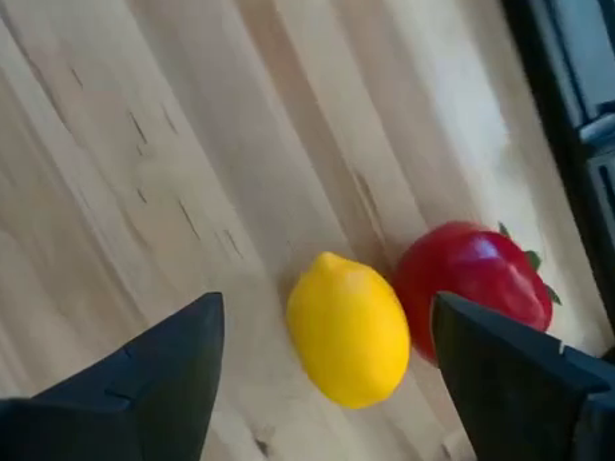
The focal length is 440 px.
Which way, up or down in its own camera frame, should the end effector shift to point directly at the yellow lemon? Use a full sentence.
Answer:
Aiming the end effector at the yellow lemon requires, in the camera image, a move down.
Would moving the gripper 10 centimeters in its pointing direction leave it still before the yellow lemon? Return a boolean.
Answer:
false
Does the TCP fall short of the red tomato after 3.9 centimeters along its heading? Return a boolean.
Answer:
true
